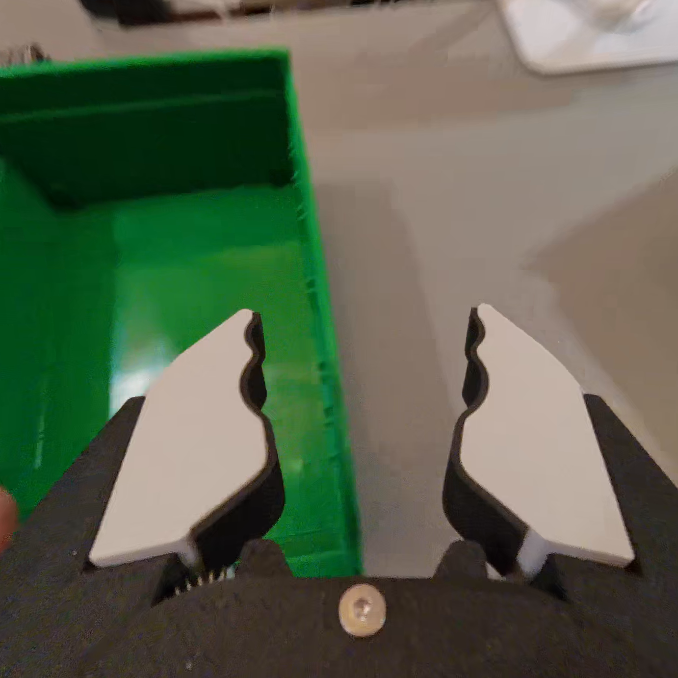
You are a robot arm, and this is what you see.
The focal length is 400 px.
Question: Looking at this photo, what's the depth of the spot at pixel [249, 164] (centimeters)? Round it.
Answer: About 31 cm.

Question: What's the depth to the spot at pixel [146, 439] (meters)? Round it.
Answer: 0.08 m.

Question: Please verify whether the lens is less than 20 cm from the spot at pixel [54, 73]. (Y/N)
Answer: N

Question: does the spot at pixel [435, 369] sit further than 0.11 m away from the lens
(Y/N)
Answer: Y

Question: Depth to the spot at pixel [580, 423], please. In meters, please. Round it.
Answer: Looks like 0.08 m.

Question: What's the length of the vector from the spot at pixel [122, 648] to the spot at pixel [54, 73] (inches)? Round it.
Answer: Looks like 12 in.

